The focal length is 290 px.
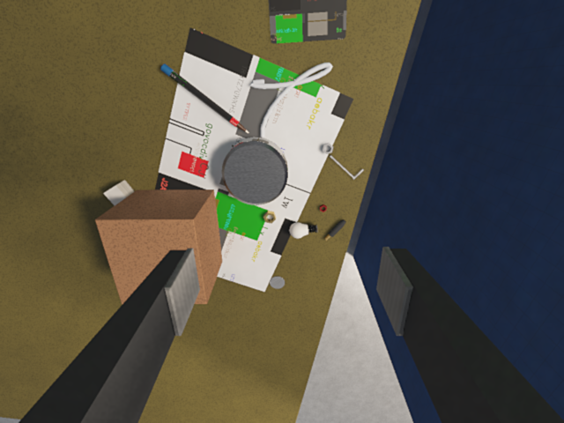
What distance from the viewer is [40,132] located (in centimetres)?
38.1

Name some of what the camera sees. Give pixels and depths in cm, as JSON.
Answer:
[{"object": "nut", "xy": [327, 152], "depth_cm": 37.7}, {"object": "hex key", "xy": [343, 167], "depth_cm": 38.9}, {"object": "card", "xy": [307, 20], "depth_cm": 32.2}, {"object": "bulb", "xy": [301, 229], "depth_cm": 41.0}, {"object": "can", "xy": [255, 171], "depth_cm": 36.0}, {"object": "pencil", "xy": [202, 97], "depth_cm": 35.0}]

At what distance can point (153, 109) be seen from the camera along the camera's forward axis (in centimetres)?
36.6

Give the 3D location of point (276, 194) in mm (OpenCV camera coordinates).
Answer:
(-7, -22, 372)

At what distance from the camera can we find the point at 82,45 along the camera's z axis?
1.108 feet

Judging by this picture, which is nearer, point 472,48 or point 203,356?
point 203,356

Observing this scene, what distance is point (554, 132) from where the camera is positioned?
514 millimetres

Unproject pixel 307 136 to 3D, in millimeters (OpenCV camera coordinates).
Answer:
(34, -99, 375)

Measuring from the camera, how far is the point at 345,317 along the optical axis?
1728mm

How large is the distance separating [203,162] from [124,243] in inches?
5.58

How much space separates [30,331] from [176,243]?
0.44 metres

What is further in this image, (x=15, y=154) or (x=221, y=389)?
(x=221, y=389)

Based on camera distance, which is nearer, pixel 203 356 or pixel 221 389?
pixel 203 356

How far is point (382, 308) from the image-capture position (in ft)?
3.60

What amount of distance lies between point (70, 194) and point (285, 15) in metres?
0.38

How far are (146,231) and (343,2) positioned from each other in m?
0.34

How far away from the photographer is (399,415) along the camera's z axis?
210.9cm

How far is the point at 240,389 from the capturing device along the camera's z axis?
1.936 feet
